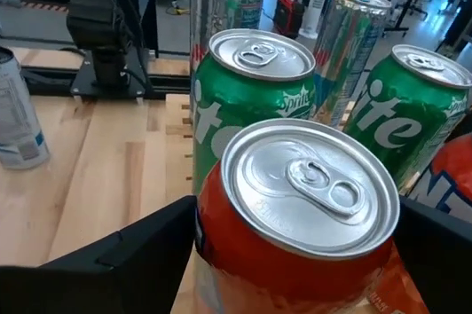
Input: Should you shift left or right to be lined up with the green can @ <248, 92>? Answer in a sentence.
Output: For alignment with the green can @ <248, 92>, the direction of travel is left.
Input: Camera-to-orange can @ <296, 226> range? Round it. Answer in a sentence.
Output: Seen from the camera, the orange can @ <296, 226> lies at a depth of 3 in.
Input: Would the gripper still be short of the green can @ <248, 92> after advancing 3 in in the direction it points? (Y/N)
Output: N.
